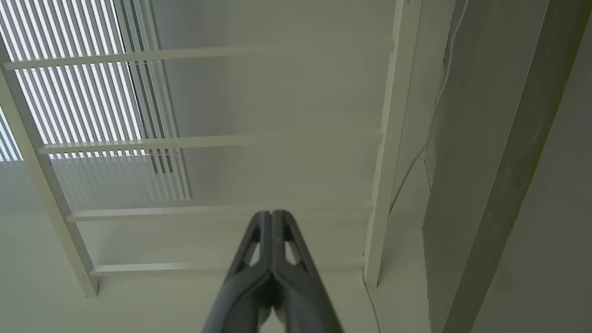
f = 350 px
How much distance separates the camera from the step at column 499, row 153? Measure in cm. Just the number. 68.2
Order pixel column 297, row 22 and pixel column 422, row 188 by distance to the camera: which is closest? pixel column 297, row 22
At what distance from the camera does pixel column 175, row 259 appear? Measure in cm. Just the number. 103.4
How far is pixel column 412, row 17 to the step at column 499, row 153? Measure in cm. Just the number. 30.4
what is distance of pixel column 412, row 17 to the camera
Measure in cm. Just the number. 67.8
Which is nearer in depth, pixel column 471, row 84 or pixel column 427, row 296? pixel column 471, row 84
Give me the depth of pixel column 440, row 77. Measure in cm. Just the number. 94.7
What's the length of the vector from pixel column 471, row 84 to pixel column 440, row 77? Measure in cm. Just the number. 17.7
